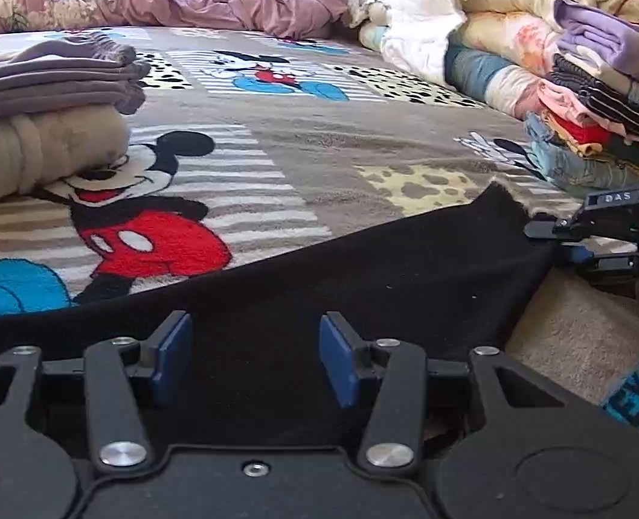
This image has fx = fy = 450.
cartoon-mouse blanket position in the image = x=267, y=168
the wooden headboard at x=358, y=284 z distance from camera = no wooden headboard in this image
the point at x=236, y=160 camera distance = 40 cm
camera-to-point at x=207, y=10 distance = 119 cm
